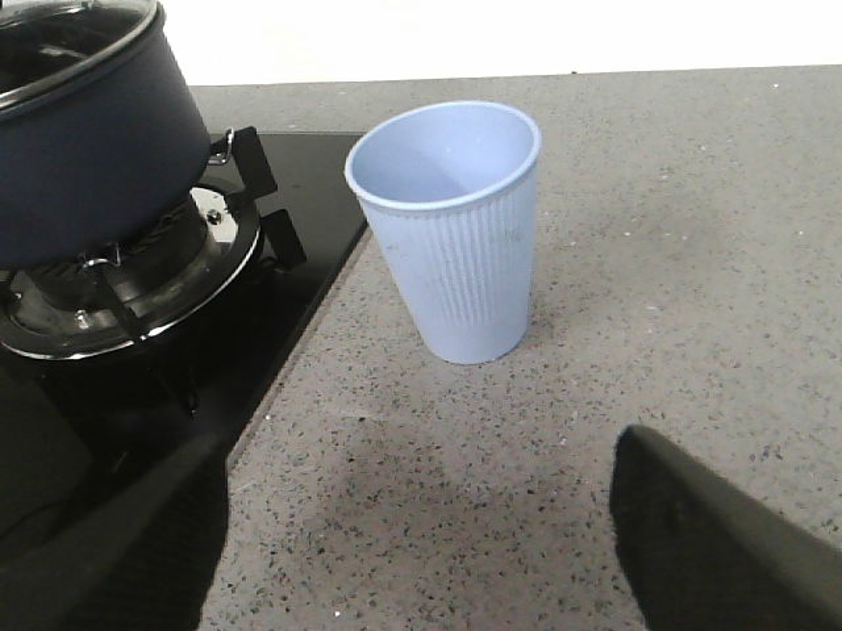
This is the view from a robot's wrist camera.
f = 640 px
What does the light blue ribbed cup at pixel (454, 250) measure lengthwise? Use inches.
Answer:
4.6 in
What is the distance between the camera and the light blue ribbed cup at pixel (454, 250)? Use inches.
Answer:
10.1 in
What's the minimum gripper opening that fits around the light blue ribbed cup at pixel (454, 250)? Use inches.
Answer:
2.8 in
